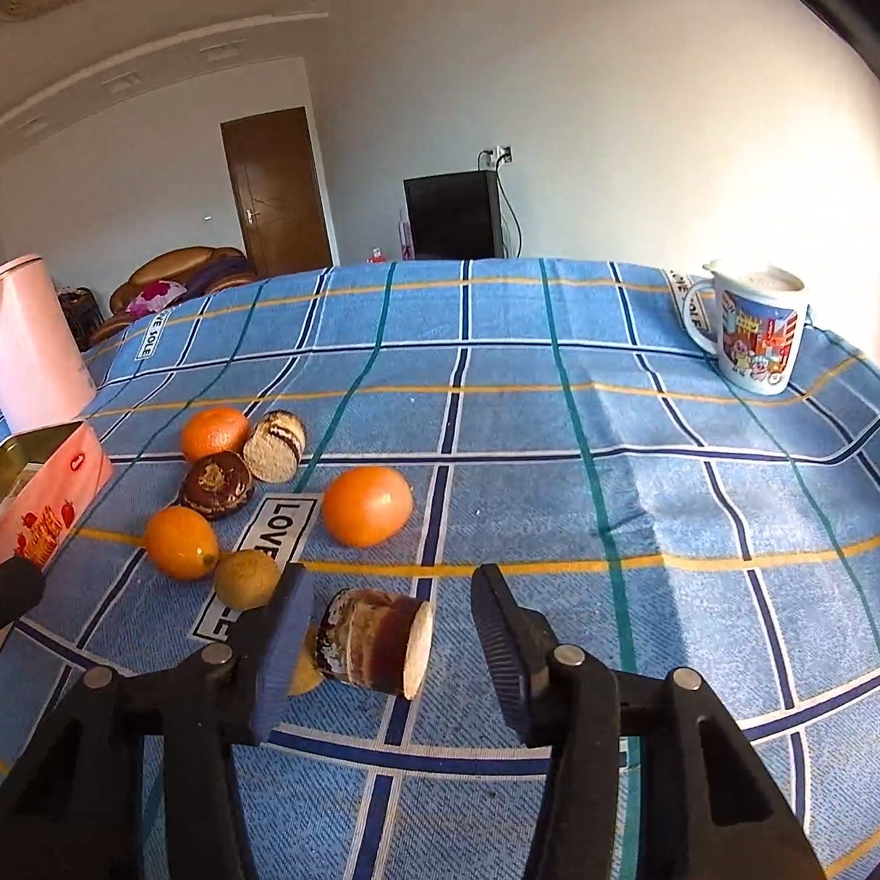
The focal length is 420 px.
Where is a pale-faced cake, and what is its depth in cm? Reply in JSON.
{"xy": [275, 445], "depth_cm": 22.4}
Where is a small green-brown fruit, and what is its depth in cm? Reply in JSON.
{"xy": [246, 577], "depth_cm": 15.6}
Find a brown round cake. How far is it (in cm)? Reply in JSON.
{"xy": [373, 640], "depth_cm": 11.7}
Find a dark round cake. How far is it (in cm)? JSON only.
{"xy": [217, 485], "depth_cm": 21.0}
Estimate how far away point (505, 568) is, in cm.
16.2
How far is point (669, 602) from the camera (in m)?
0.129
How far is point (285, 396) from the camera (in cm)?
32.3
